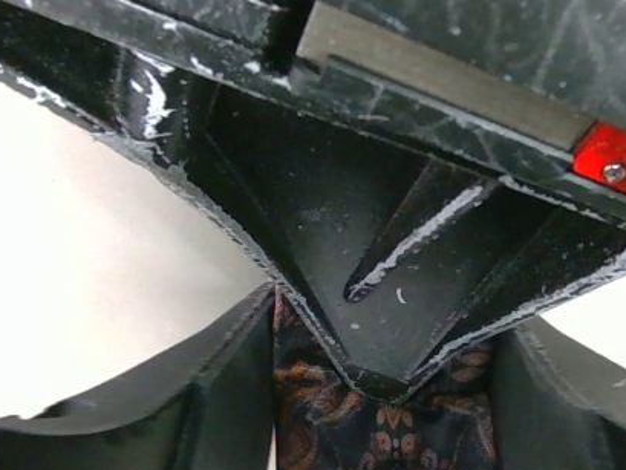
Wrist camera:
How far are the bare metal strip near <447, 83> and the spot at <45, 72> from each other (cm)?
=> About 4.6 cm.
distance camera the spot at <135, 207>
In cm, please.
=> Looks like 15.8 cm.
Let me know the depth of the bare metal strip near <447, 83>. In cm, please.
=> Maybe 5.3 cm.
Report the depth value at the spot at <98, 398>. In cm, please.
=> The depth is 8.4 cm.
